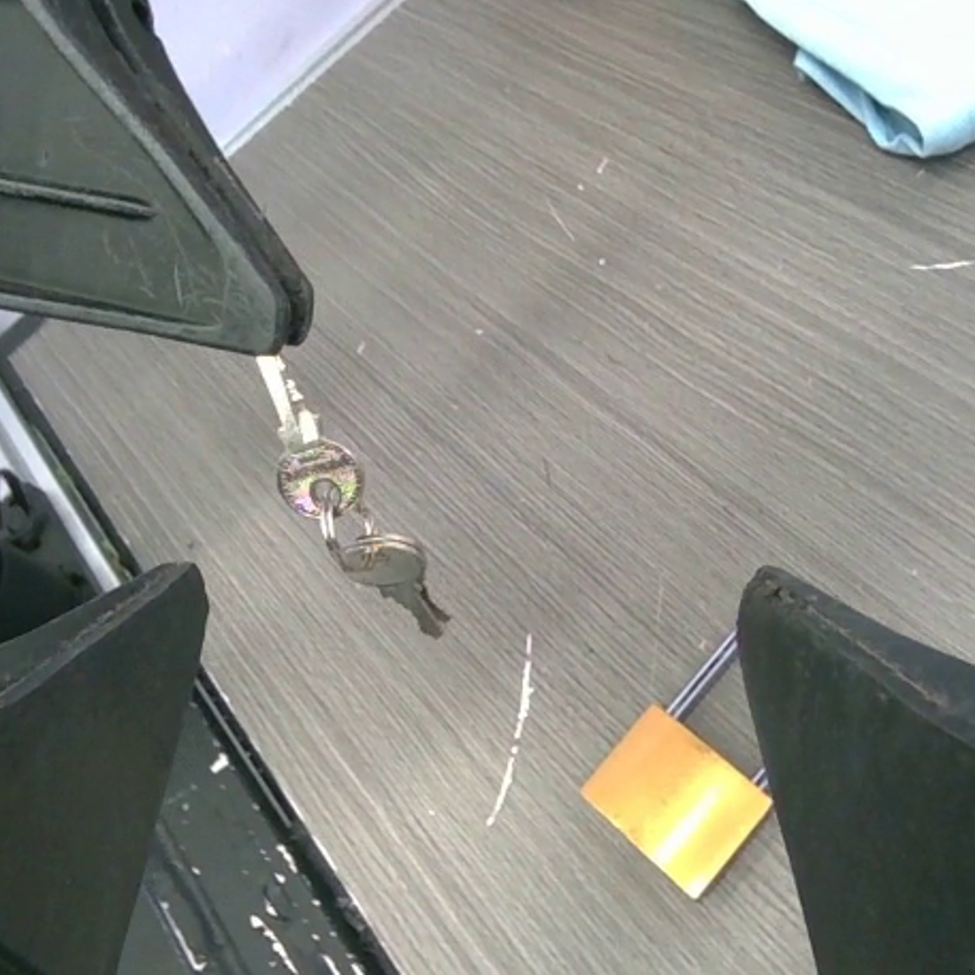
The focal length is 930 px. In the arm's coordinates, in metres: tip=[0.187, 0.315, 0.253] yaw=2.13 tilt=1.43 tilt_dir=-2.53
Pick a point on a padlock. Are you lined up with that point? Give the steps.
Padlock: pixel (677, 798)
Going straight down, the gripper lands at: (685, 828)
Offset right in the picture ≈ -0.002 m
Offset up in the picture ≈ 0.010 m
Picture right, in the arm's axes = (cos(yaw), sin(yaw)) = (cos(2.13), sin(2.13)) = (-0.531, 0.848)
Picture up, in the arm's axes = (-sin(yaw), cos(yaw)) = (-0.848, -0.531)
Move = offset right * picture right + offset up * picture up = -0.002 * (-0.531, 0.848) + 0.010 * (-0.848, -0.531) = (-0.007, -0.007) m
Target = tip + move = (0.187, 0.315) + (-0.007, -0.007) = (0.180, 0.308) m
Length of the move = sqrt((-0.007)^2 + (-0.007)^2) = 0.010 m
Lined up (within 0.02 m)? 0.010 < 0.02, so yes
